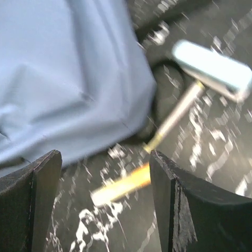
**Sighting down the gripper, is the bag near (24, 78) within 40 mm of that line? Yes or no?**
no

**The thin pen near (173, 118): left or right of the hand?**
Looks like right.

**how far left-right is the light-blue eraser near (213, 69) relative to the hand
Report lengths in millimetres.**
Just about 129 mm to the right.

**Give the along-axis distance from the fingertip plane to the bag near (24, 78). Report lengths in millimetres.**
Roughly 134 mm ahead of the tips.

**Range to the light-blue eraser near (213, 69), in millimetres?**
276 mm or so.

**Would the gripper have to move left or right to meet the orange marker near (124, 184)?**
My answer: right.

